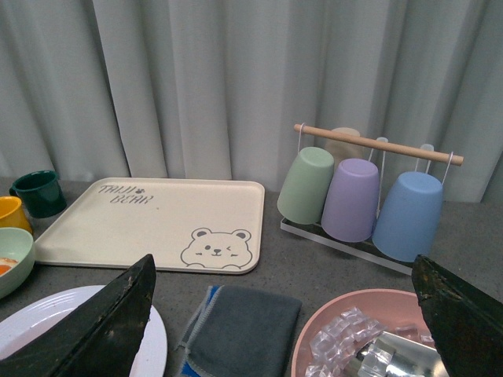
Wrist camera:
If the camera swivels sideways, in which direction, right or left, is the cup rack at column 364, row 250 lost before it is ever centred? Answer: left
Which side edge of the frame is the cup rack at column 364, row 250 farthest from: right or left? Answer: left
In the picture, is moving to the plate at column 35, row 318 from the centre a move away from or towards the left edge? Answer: towards
